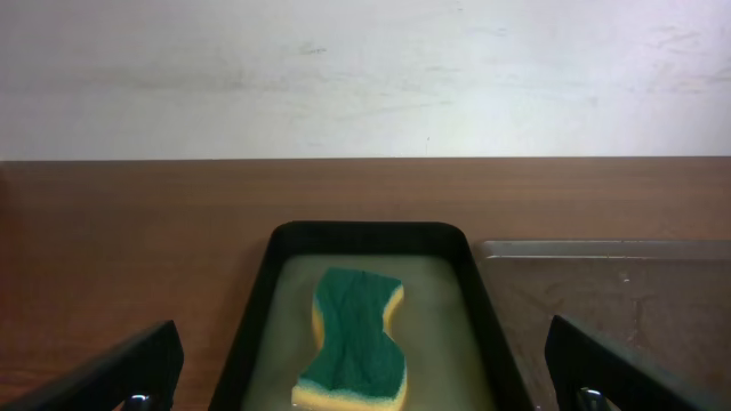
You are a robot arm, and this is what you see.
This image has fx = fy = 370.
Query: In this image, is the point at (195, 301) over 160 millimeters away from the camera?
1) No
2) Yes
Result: 2
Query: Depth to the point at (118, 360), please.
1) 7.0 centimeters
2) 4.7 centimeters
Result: 1
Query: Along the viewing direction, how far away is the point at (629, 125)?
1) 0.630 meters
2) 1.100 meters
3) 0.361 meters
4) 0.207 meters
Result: 1
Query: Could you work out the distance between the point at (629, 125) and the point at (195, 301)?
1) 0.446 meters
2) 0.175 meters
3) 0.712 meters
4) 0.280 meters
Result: 3
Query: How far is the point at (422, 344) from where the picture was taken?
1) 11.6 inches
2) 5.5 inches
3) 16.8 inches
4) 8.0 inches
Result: 1
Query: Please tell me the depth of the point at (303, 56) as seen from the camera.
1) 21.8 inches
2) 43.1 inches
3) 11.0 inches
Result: 1
